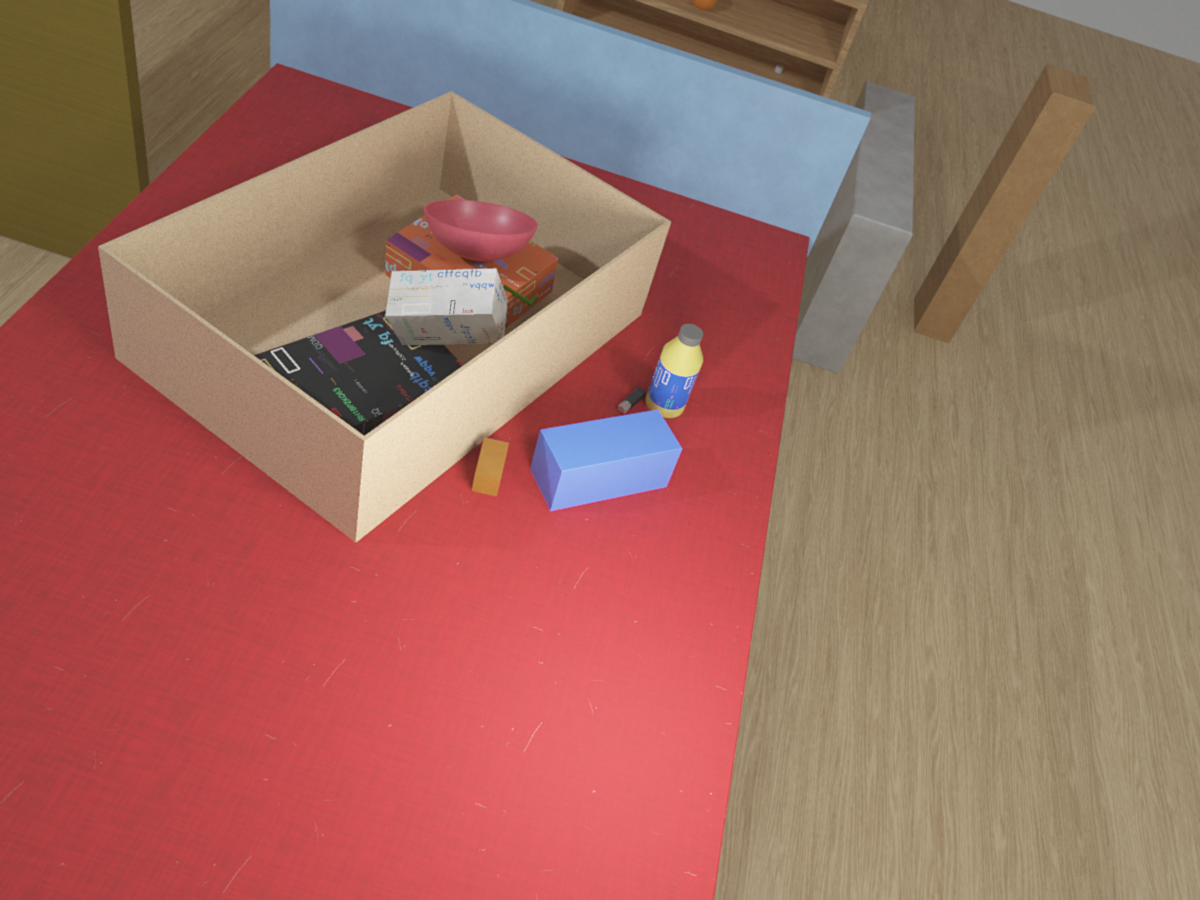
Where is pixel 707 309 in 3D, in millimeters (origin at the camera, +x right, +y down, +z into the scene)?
(166, -217, 1606)

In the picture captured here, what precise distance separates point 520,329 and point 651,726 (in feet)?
1.553

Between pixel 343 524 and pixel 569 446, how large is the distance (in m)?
0.277

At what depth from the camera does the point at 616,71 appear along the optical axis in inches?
66.29

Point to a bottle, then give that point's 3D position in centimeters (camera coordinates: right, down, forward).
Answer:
[676, 372], at (10.0, -10.2, 136.2)

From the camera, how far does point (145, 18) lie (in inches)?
128.59

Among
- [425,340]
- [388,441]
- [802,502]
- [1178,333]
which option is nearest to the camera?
[388,441]

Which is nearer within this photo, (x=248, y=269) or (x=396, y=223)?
(x=248, y=269)

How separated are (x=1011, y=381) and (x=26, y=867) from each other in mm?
2744

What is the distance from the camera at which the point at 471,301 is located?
1276 mm

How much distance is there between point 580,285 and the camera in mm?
1298

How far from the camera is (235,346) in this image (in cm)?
109.8

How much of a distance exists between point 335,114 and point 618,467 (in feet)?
2.925

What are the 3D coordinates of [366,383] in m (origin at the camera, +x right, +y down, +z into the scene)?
(-0.290, -0.083, 1.289)

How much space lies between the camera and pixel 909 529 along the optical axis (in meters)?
2.488

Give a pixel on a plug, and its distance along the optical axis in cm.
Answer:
(632, 399), 141.3 cm

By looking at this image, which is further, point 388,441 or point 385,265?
point 385,265

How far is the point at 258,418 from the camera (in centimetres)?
115.0

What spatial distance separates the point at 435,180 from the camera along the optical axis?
64.40 inches
